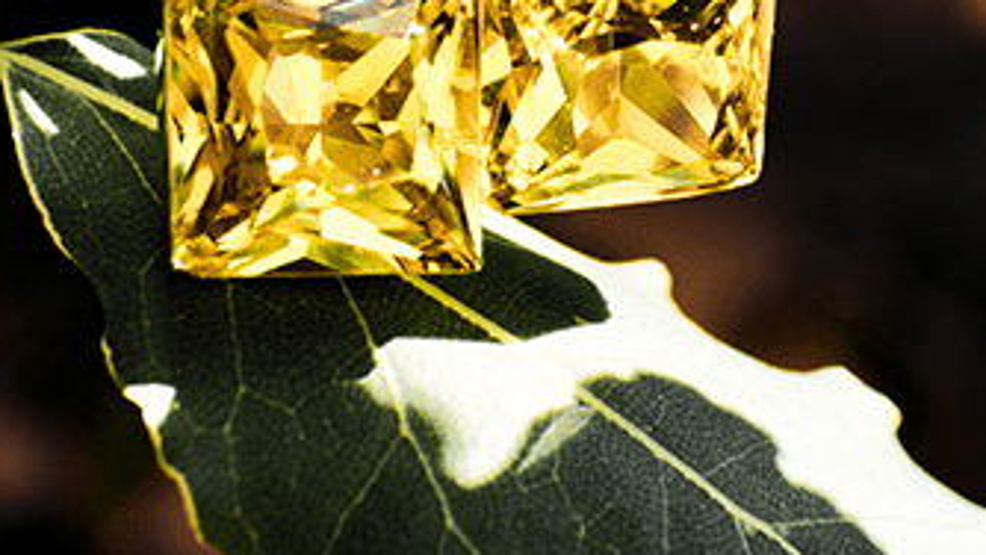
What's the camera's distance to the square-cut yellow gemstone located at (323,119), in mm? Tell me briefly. Close to 77 millimeters.
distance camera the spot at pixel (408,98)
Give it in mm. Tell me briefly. About 78 millimeters.
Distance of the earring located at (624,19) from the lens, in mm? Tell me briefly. Roughly 79 millimeters from the viewpoint.
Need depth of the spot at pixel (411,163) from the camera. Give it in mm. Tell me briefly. Its depth is about 78 millimeters.
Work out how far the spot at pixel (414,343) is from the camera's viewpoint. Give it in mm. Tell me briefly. Looks like 85 millimeters.
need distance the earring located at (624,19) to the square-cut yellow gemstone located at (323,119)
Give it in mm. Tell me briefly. Close to 12 millimeters.
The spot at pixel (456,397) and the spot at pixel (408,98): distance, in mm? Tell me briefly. About 14 millimeters.
